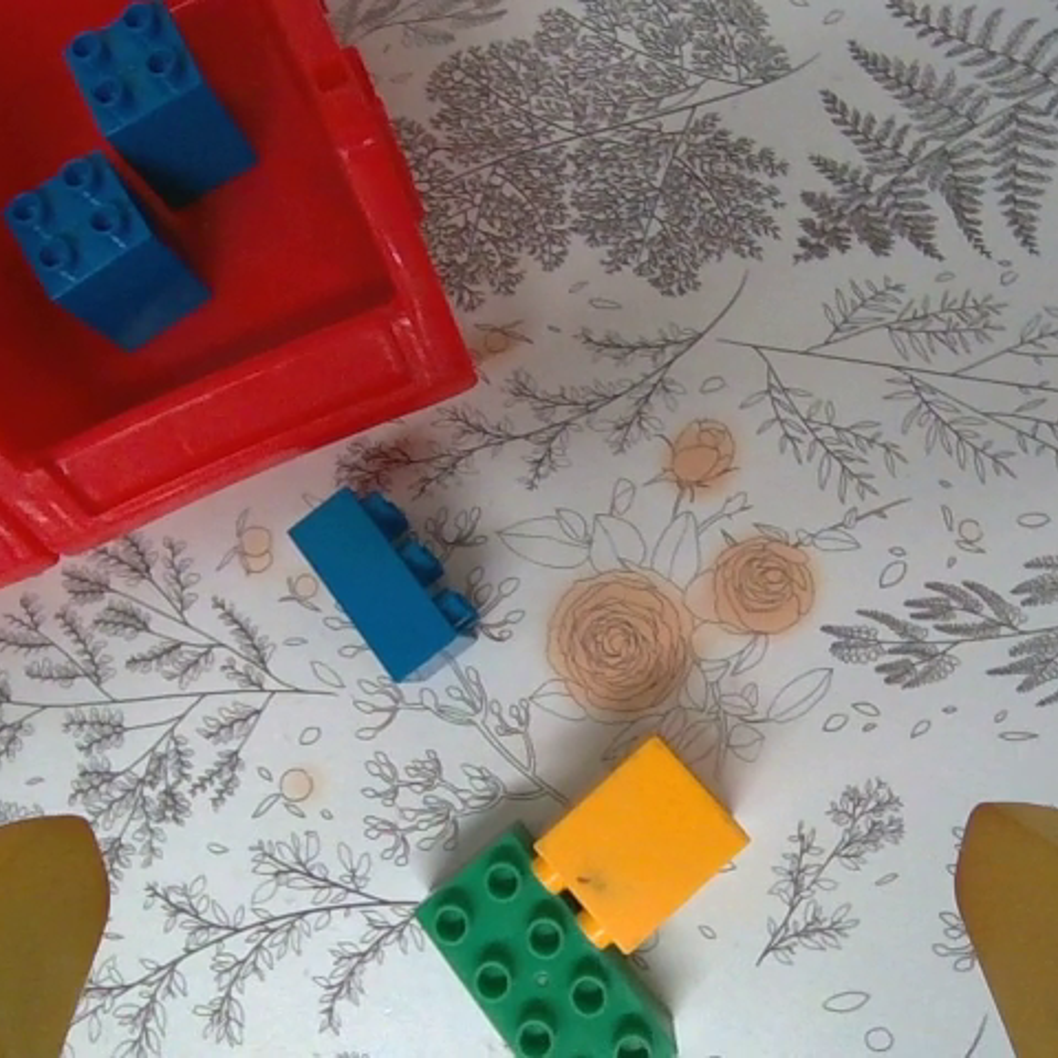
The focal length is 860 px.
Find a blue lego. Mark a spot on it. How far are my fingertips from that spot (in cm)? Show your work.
Where the fingertips would meet: at (533, 856), depth ≈ 9.3 cm
Blue lego: at (155, 109), depth ≈ 22.8 cm
Forward = object depth - fingertip depth = 22.8 - 9.3 = 13.5 cm
Right of the fingertips ≈ -10.0 cm
Down from the fingertips ≈ -14.8 cm
Total distance = √(forward² + right² + down²) = √(13.5² + (-10.0)² + (-14.8)²) = 22.4 cm
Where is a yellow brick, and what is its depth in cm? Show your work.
Position in the image: (651, 836)
Edges: (578, 902), (703, 787)
Size in pixels = √((703 - 578)² + (902 - 787)²) = 170 px
Real size ≈ 3.8 cm
Depth = focal length · real size / size in pixels = 860 · 3.8 / 170 = 19.2 cm
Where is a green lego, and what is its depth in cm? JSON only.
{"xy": [563, 997], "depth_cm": 20.2}
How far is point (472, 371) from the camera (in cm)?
21.9
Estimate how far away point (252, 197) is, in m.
0.26
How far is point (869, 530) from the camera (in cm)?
23.1
